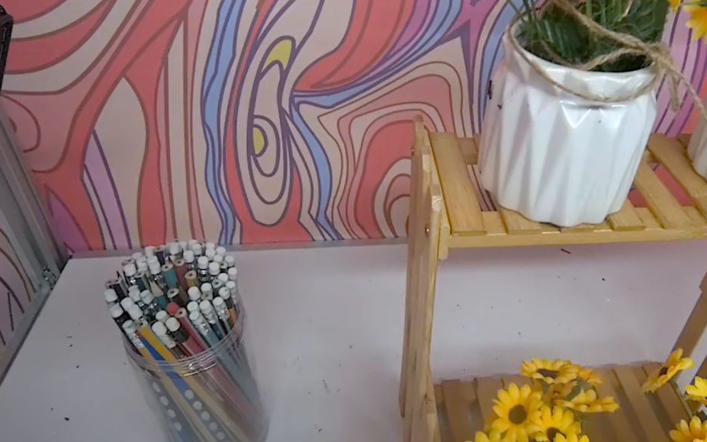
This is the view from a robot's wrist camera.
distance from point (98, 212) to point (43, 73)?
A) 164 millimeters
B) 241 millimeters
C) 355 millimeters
A) 164 millimeters
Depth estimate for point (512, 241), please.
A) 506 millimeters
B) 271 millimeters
B) 271 millimeters
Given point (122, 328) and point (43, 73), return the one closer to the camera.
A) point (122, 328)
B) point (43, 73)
A) point (122, 328)
